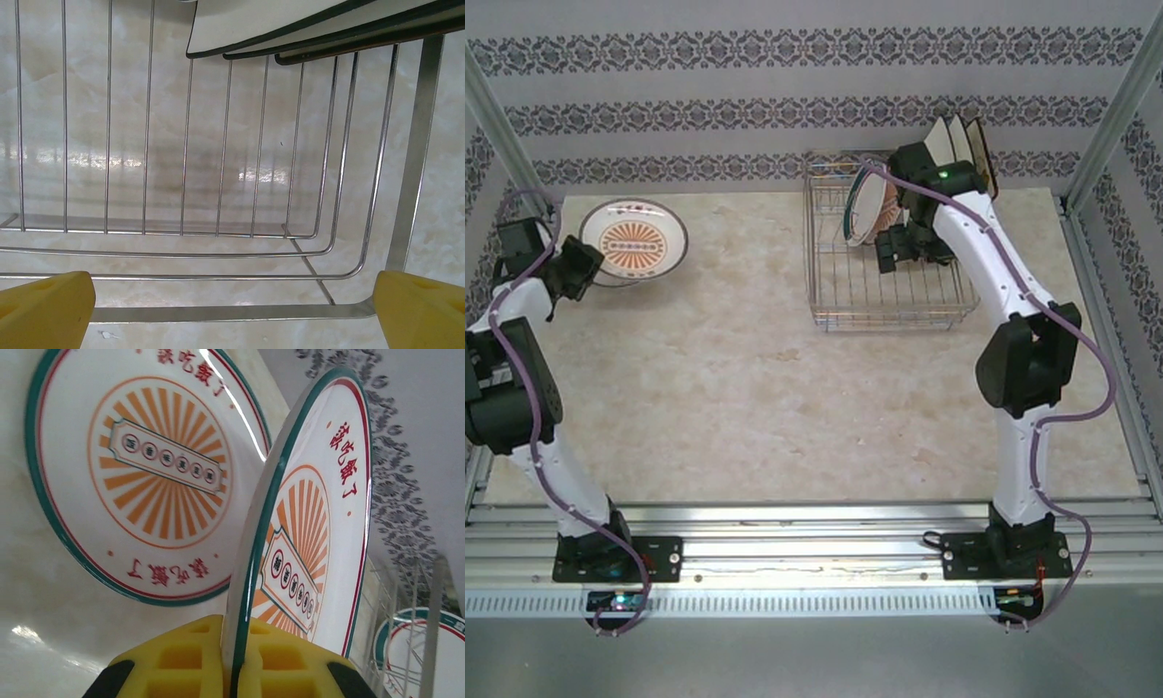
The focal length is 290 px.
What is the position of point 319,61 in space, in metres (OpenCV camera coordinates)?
(0.078, -0.105, 0.257)

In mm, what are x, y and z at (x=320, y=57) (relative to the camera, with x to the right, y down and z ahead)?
(58, -79, 187)

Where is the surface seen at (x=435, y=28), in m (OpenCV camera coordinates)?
(0.094, -0.069, 0.131)

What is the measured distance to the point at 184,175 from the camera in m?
0.253

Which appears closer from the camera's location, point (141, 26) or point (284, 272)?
point (141, 26)

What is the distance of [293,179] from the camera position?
0.270 metres

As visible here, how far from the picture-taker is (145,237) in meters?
0.257

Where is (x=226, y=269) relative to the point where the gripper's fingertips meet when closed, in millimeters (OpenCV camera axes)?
(-7, 52, 179)

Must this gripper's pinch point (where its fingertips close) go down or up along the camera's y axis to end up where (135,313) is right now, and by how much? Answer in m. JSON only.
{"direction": "down", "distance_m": 0.038}

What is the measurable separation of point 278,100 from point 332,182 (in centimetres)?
9.4

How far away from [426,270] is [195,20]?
1.108 feet

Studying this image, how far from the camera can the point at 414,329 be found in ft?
0.246

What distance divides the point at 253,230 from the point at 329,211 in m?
0.078

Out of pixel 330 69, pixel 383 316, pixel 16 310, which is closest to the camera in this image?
pixel 16 310

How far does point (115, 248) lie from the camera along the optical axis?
10.02 inches

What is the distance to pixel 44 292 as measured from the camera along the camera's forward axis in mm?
74

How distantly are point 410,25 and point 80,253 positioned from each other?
264 millimetres

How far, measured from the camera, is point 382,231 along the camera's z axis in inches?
11.53

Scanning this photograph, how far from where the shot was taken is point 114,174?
245 millimetres

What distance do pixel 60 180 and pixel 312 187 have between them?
22.4cm

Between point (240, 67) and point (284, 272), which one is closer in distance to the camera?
point (240, 67)

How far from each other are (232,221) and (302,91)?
13.5 centimetres

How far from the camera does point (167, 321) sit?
15.0 centimetres

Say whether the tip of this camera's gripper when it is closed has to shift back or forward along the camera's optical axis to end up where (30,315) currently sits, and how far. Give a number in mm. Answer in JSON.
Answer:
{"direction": "back", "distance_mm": 27}

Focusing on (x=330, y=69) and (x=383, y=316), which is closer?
(x=383, y=316)

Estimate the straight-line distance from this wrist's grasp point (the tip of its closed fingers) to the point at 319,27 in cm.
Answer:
12.5

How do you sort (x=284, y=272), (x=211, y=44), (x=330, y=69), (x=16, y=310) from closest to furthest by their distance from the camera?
(x=16, y=310), (x=211, y=44), (x=330, y=69), (x=284, y=272)
